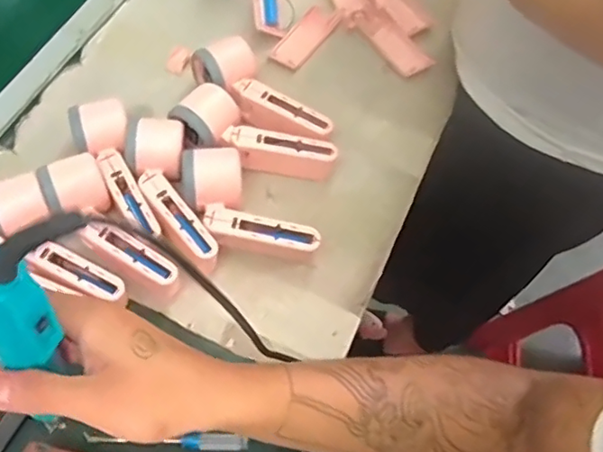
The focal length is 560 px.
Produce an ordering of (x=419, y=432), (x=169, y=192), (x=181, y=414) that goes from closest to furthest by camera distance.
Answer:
1. (x=181, y=414)
2. (x=419, y=432)
3. (x=169, y=192)

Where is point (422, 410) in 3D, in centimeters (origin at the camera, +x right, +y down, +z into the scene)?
(7.6, 12.0, 38.1)

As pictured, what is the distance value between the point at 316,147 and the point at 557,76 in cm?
21.8

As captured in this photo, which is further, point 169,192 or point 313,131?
point 313,131

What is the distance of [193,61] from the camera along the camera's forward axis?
594 mm

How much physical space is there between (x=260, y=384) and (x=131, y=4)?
0.526m

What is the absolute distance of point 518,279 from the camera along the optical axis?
2.796 ft

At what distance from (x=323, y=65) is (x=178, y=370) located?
1.465ft

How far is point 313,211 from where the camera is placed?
1.819 feet

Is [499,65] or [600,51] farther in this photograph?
[499,65]

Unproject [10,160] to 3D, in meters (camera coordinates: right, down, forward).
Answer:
(-0.299, -0.068, 0.536)

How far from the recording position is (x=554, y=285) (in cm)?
157.3

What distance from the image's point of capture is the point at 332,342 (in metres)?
0.500

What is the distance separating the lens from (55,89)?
58.0cm

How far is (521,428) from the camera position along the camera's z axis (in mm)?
401

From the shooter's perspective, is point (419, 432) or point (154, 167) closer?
point (419, 432)

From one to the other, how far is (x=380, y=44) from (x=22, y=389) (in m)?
0.552

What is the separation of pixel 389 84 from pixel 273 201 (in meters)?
0.209

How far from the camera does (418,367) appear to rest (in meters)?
0.402

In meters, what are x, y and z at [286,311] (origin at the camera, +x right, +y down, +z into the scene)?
(-0.016, 0.077, 0.508)

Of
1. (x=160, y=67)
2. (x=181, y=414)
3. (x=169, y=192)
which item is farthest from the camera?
(x=160, y=67)

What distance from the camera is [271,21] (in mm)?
663

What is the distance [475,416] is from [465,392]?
16 mm
